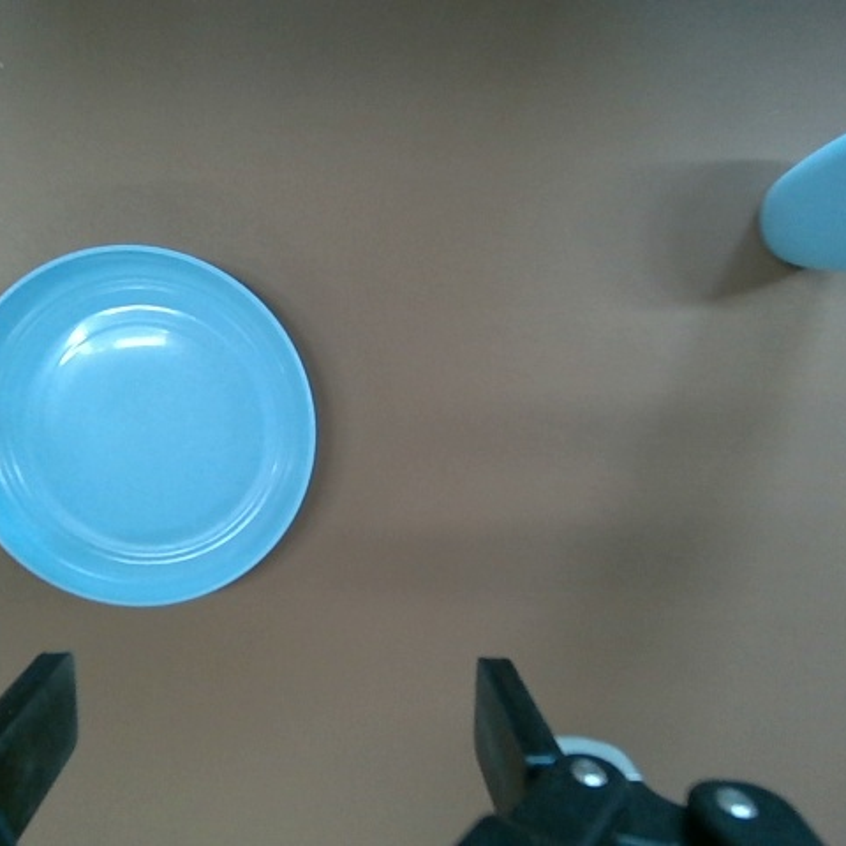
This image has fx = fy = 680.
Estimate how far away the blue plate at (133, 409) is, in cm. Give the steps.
Physical span ~ 20.0 cm
Opposite edges: (133, 247), (133, 603)
Span in pixels = 603 - 247 = 356 px
Distance = focal length * physical span / span in pixels = 680 * 20.0 / 356 = 38.2 cm
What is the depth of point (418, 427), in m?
0.40
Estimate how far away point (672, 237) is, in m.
0.38
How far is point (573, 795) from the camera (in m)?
0.10
